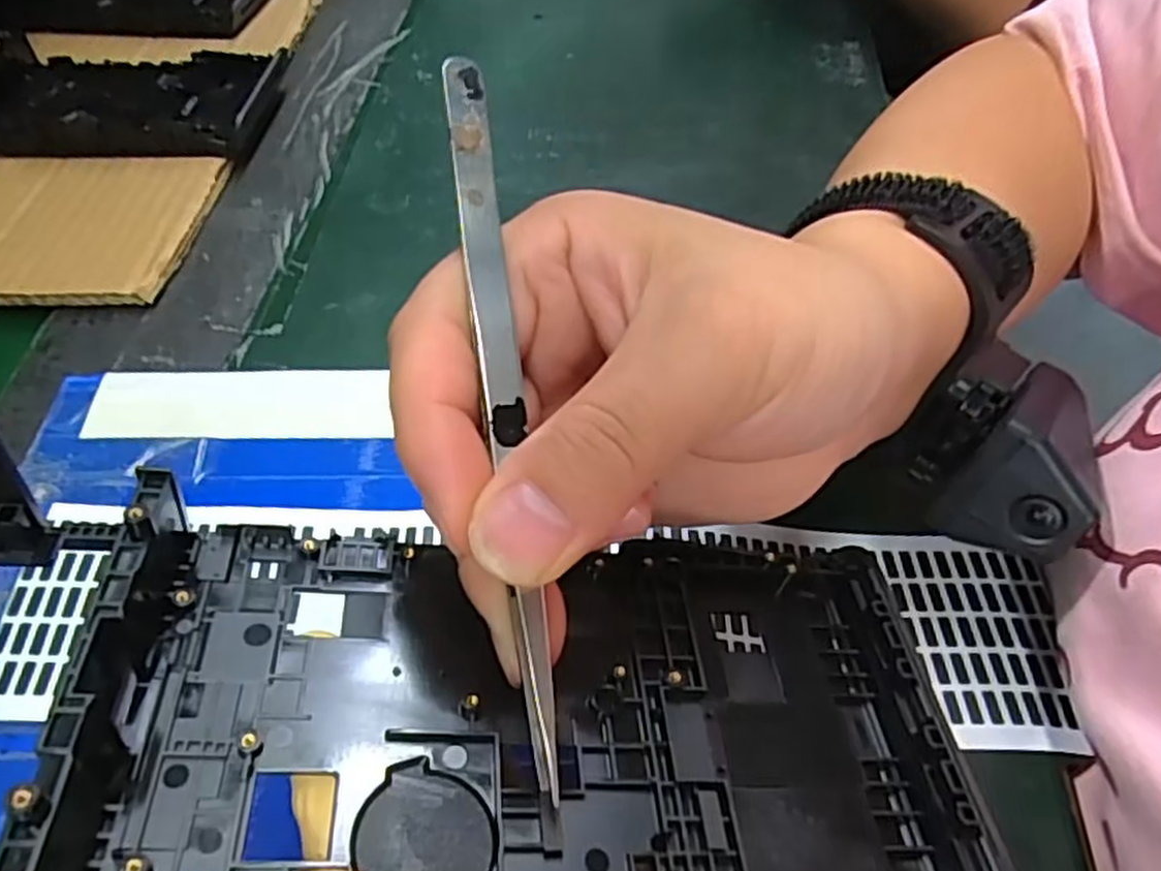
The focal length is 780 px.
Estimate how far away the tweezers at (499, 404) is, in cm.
13.7
